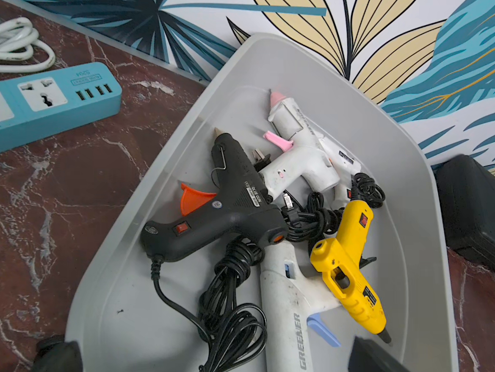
To line the gripper up with the blue power strip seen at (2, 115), it needs to move 193 mm to the left.
From the fingertips, the distance to the black glue gun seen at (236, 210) comes to 193 mm.
Aiming the end effector at the blue power strip requires, in the camera image, a move up.
The remaining forward travel before the fingers are even with the blue power strip is 198 mm.
